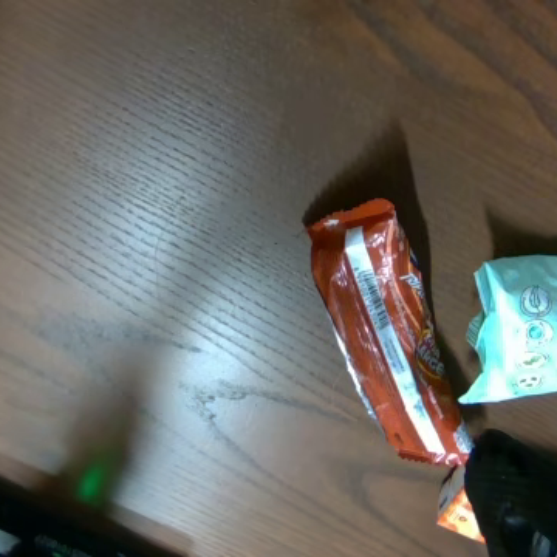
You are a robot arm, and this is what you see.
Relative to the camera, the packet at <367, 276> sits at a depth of 24 centimetres.
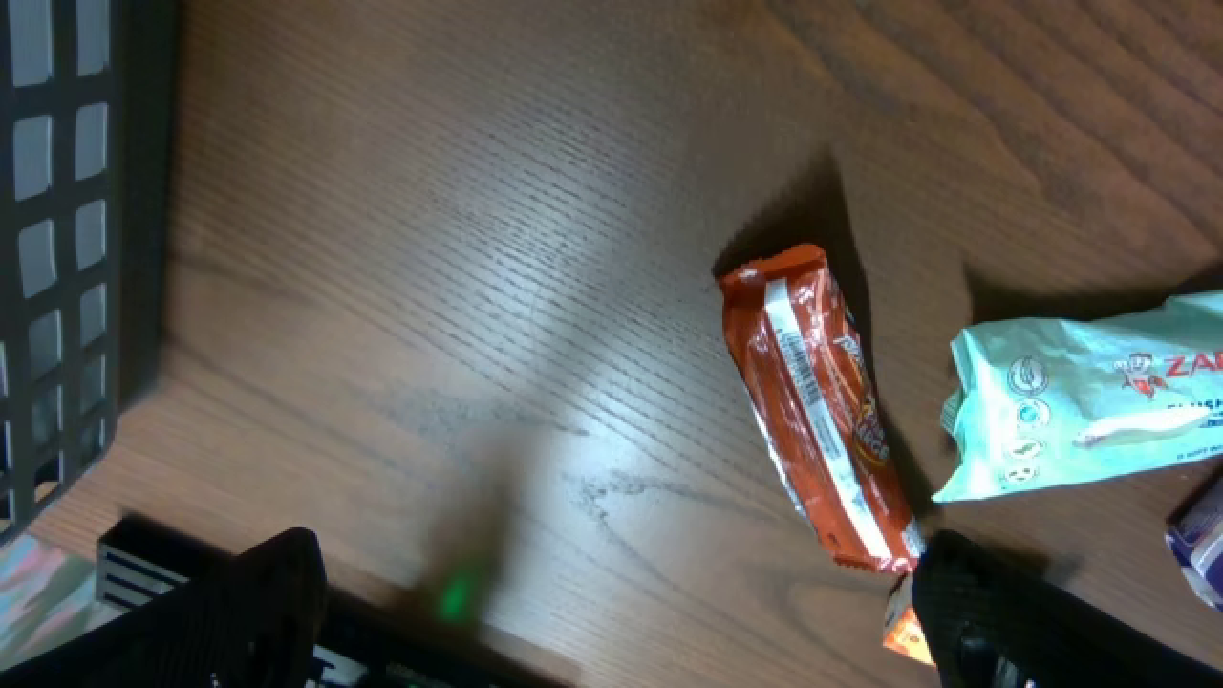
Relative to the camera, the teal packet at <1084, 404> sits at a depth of 21 centimetres.
